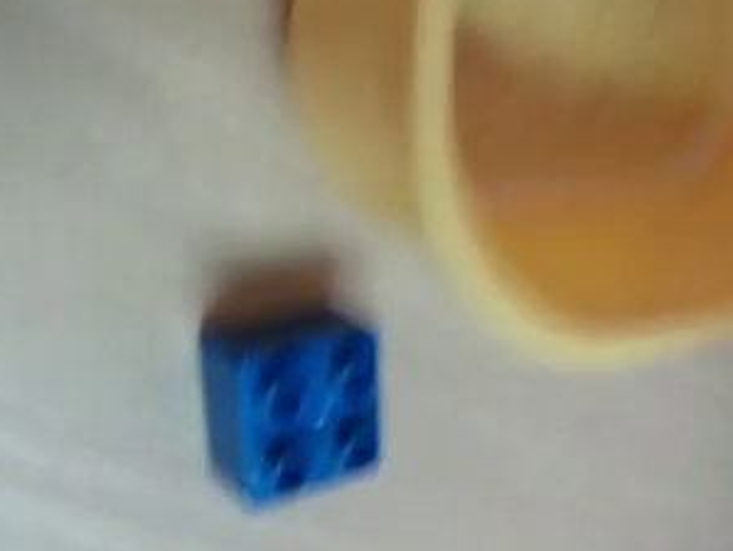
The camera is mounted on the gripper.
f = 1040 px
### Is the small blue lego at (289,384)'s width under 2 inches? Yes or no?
yes

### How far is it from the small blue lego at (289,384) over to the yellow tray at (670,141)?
5 inches

